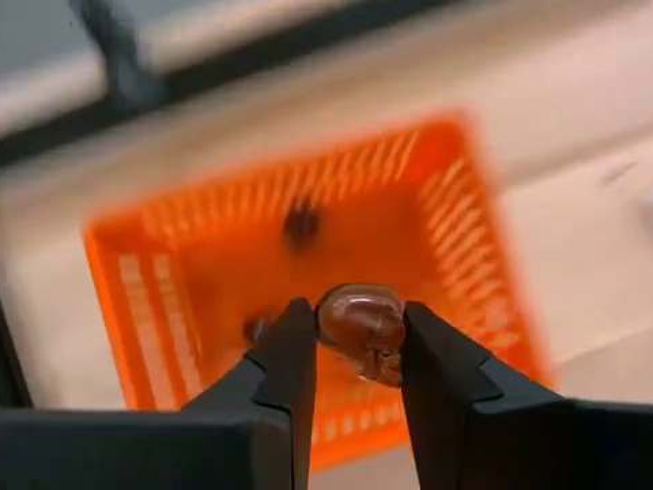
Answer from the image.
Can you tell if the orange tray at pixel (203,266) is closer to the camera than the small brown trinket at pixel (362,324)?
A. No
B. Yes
A. No
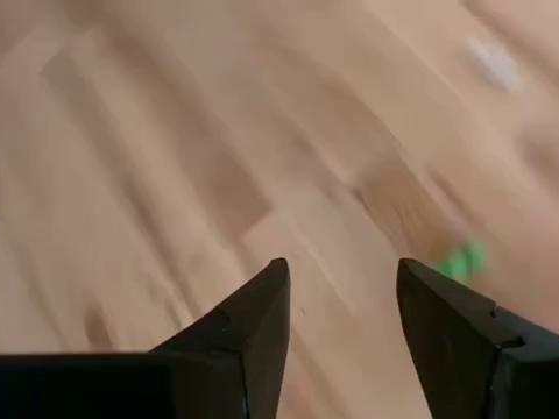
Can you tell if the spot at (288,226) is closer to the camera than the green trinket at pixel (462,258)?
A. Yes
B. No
B. No
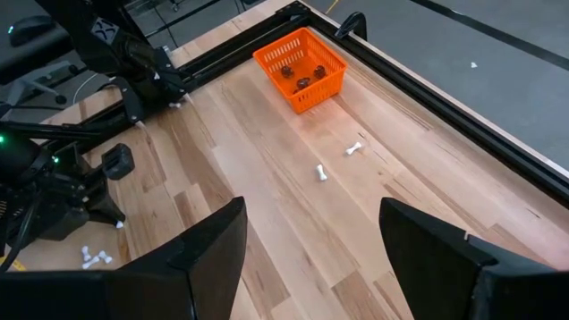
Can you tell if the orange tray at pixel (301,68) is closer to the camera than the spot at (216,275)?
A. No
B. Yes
A. No
